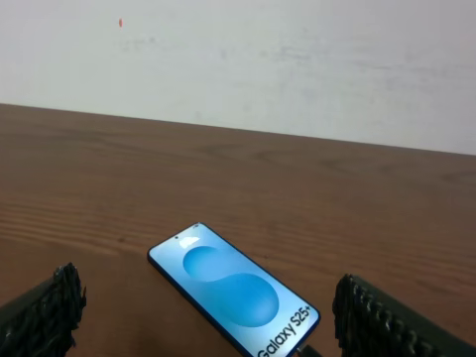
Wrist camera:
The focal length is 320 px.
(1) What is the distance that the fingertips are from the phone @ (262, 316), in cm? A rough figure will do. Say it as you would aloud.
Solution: Nineteen centimetres
